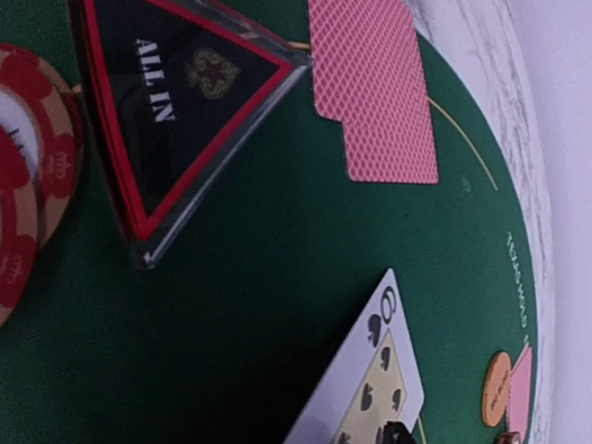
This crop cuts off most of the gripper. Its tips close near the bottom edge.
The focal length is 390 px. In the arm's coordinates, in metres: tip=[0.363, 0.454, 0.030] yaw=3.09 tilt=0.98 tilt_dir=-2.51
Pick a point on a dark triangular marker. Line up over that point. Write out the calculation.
Dark triangular marker: at (182, 77)
Where the gripper would land: (339, 442)
Offset right in the image ≈ -0.042 m
Offset up in the image ≈ 0.085 m
Image right, in the arm's axes = (cos(yaw), sin(yaw)) = (cos(3.09), sin(3.09)) = (-0.999, 0.052)
Image up, in the arm's axes = (-sin(yaw), cos(yaw)) = (-0.052, -0.999)
Move = offset right * image right + offset up * image up = -0.042 * (-0.999, 0.052) + 0.085 * (-0.052, -0.999) = (0.038, -0.087) m
New position = tip + move = (0.363, 0.454) + (0.038, -0.087) = (0.401, 0.367) m
Distance to move = sqrt(0.038^2 + (-0.087)^2) = 0.095 m
Lined up to begin with (within 0.02 m)? 0.095 >= 0.02, so no
